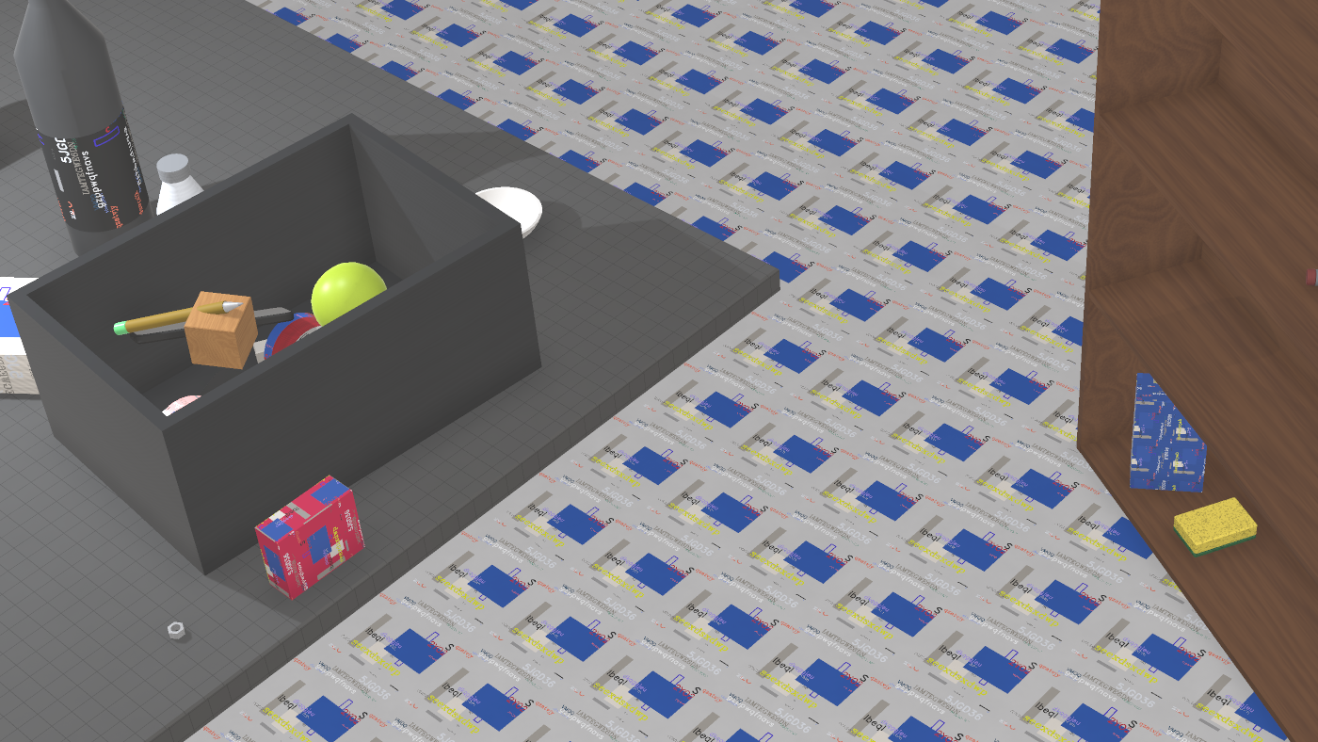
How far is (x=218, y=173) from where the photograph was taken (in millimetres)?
2455

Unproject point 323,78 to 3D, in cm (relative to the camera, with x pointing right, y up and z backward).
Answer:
(-37.6, 32.8, -258.0)

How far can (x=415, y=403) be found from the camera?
6.810 ft

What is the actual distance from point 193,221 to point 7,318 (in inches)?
9.01

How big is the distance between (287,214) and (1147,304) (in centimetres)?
127.2

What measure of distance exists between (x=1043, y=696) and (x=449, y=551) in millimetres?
836

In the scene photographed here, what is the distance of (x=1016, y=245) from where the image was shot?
3.58m

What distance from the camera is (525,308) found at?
6.948 ft

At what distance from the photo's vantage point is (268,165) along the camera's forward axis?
2.16 metres

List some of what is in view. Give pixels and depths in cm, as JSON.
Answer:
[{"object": "marker", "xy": [171, 317], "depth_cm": 203.8}, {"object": "block", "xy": [221, 332], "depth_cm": 200.9}]

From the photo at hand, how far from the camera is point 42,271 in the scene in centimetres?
234.7

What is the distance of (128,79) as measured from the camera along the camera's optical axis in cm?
261.0

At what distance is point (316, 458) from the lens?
202.2 cm

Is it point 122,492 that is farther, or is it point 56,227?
point 56,227

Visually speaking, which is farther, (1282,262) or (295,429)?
(1282,262)

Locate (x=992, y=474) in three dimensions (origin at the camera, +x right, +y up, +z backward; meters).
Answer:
(0.464, -0.143, -3.198)

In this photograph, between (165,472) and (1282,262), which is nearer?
(165,472)

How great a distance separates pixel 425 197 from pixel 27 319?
1.244 feet
